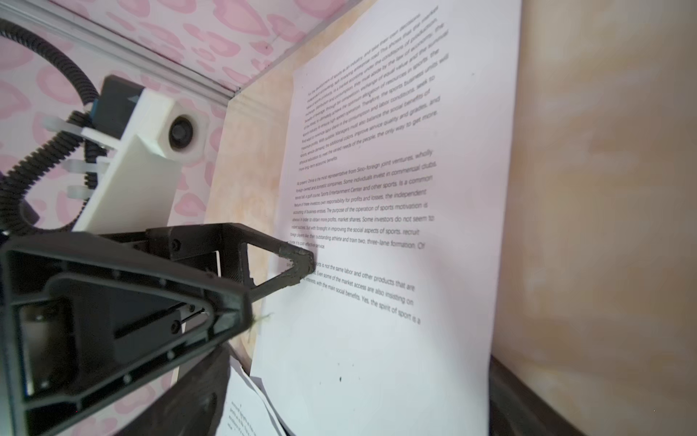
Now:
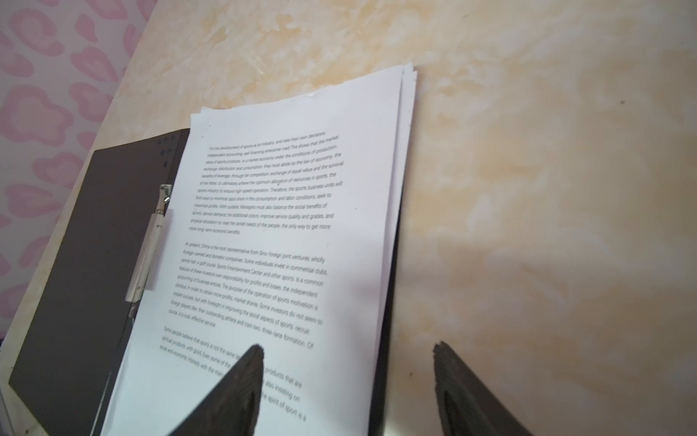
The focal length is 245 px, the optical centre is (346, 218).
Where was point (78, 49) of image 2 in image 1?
[179, 199]
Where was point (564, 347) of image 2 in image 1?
out of view
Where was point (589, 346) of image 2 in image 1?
out of view
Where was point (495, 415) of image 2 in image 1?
on the gripper
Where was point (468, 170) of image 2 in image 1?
out of view
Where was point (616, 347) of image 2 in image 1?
out of view
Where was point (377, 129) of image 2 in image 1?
out of view
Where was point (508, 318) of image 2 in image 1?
out of view
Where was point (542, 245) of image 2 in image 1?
out of view
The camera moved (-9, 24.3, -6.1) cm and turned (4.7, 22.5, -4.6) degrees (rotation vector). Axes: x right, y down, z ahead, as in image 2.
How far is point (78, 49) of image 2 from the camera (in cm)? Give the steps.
Same point in image 1: (179, 199)
Lens distortion: small, but non-square pixels can throw off triangulation
Depth by eye ≈ 43.6 cm
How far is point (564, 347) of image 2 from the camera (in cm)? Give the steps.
Same point in image 1: out of view, so can't triangulate
Depth by eye ≈ 9.7 cm
